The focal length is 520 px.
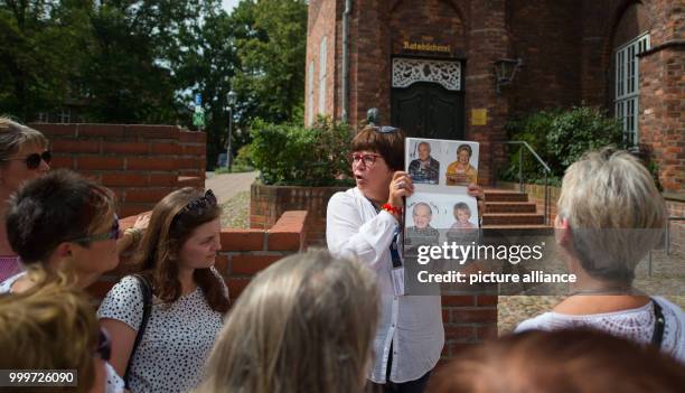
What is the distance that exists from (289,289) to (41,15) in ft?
89.8

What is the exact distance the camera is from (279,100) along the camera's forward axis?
37.2m

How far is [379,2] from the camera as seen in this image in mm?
12375

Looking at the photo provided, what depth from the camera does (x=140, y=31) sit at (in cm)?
3847

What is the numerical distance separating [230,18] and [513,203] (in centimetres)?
4606

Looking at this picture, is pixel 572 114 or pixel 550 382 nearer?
pixel 550 382

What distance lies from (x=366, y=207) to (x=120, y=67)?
3762 cm

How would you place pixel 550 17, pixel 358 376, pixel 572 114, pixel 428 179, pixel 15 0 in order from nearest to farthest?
pixel 358 376
pixel 428 179
pixel 572 114
pixel 550 17
pixel 15 0

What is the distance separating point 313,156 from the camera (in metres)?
9.50

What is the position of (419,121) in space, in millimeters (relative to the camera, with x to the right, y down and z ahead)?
(1938, -1896, 13227)

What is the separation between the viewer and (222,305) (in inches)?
86.1

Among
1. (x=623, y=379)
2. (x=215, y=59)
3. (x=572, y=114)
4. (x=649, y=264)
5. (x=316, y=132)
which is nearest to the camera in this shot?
(x=623, y=379)

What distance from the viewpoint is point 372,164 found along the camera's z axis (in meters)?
2.44

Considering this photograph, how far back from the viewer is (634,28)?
12469 mm

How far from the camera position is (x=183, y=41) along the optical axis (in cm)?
4512

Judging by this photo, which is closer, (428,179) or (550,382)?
(550,382)

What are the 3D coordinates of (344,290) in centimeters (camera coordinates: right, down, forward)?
(0, 18, 102)

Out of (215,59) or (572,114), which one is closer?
(572,114)

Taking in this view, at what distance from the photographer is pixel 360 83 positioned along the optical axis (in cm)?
1235

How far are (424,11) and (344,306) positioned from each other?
12809 millimetres

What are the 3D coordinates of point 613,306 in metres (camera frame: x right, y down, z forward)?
(0.76, 0.31, 1.46)

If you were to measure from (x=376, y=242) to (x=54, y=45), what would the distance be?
2404cm

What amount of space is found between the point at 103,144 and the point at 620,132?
11390 mm
